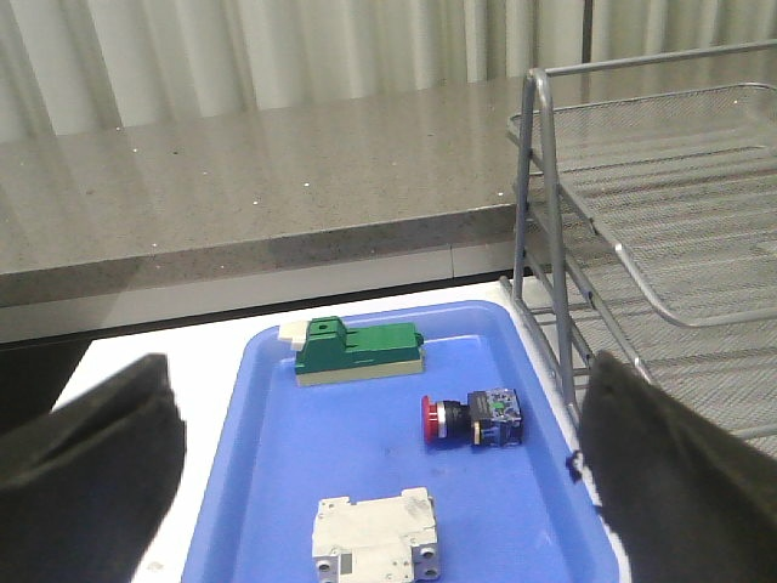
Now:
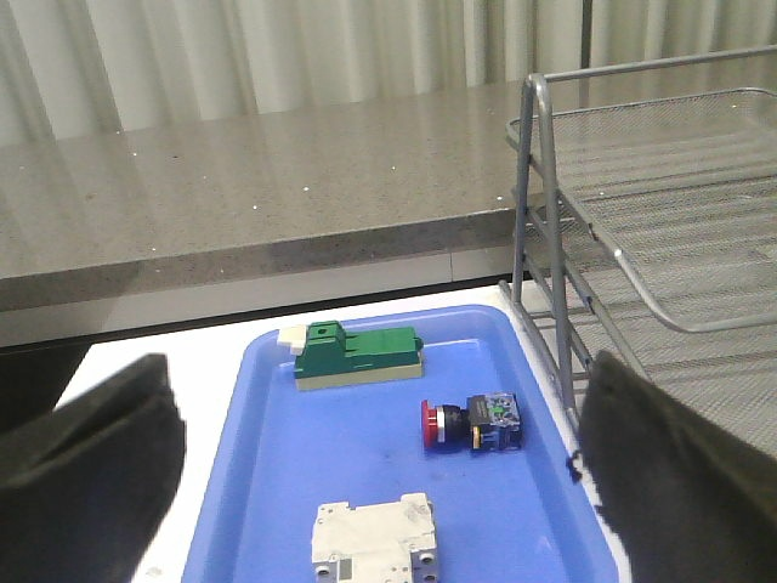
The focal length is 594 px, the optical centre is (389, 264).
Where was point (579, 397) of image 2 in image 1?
[580, 393]
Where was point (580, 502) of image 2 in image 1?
[581, 499]
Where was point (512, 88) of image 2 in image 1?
[513, 84]
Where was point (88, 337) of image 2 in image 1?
[88, 333]
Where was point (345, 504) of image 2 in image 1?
[346, 499]
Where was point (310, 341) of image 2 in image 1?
[310, 337]
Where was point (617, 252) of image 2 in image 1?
[618, 246]
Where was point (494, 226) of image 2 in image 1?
[495, 222]
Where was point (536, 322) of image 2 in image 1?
[536, 318]
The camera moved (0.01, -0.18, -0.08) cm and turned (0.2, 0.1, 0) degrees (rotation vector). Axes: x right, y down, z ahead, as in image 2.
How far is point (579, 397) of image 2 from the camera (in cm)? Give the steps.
Same point in image 1: (580, 393)
Lens distortion: small
Without the rotation = (580, 393) rotated by (-0.2, -0.1, 0) degrees = (579, 395)
Shift in y = 395 - 397 = -2 px, too small to triangulate
Depth by eye ≈ 49.5 cm
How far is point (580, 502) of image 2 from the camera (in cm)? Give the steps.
Same point in image 1: (581, 499)
Lens distortion: small
Without the rotation = (581, 499) rotated by (-0.2, -0.1, 0) degrees = (580, 501)
Shift in y = 501 - 502 = -1 px, too small to triangulate
Depth by eye ≈ 38.4 cm
